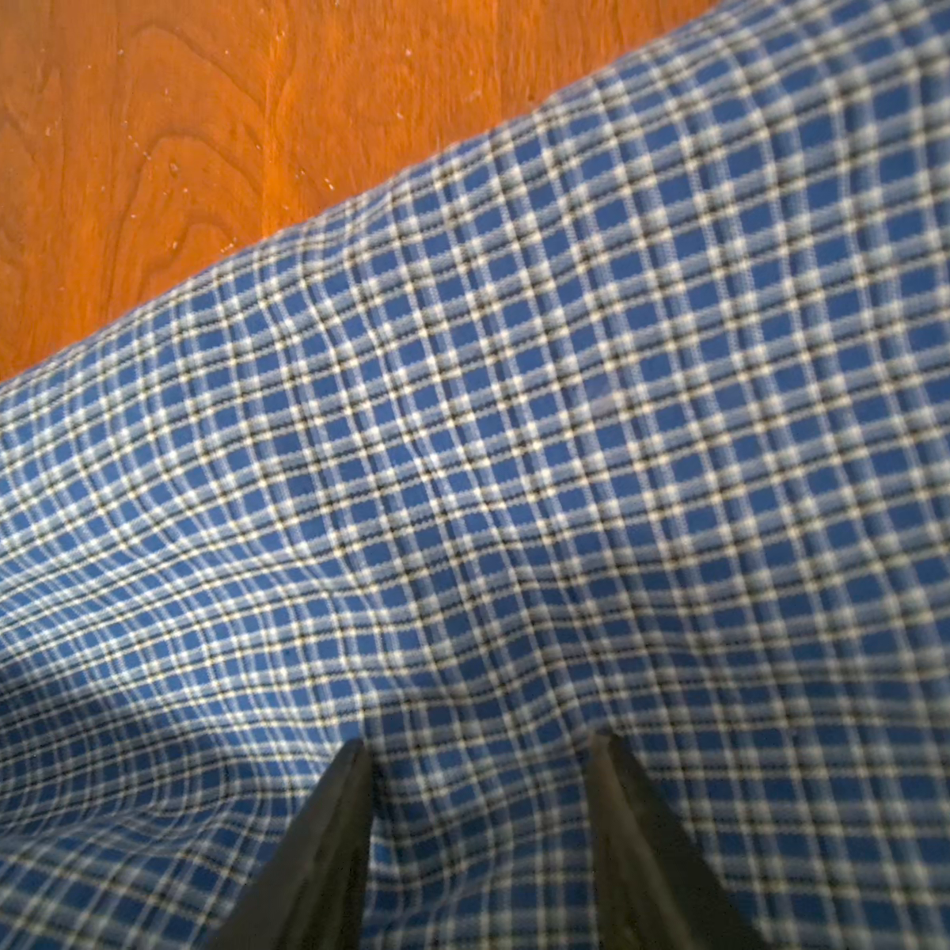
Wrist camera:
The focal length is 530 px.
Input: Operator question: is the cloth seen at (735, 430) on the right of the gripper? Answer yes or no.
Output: yes
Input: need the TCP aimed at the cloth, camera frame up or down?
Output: The gripper should go up.
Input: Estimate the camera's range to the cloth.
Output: Depth: 8.3 cm.
